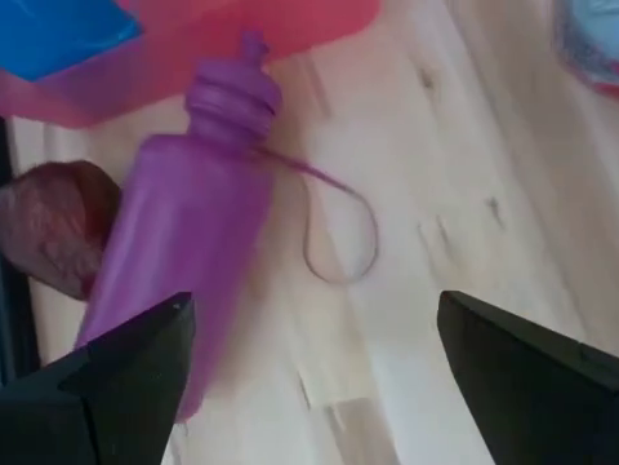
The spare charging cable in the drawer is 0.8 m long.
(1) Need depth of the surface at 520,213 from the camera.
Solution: The distance from the camera to the surface at 520,213 is 20.3 centimetres.
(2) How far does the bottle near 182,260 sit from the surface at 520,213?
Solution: Going straight from the surface at 520,213 to the bottle near 182,260 covers 16.0 centimetres.
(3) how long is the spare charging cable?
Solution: 0.8 m
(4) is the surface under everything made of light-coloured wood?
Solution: yes, it looks like it
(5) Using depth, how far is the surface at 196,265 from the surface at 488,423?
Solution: A straight line from the surface at 196,265 to the surface at 488,423 would be 13.8 centimetres long.
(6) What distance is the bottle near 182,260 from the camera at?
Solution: Looking through the camera, the bottle near 182,260 is about 18.7 centimetres away.
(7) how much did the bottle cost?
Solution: can't tell from the photo
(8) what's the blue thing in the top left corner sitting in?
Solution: It's in a translucent pinkish-red container.
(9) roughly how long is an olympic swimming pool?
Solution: 50 metres
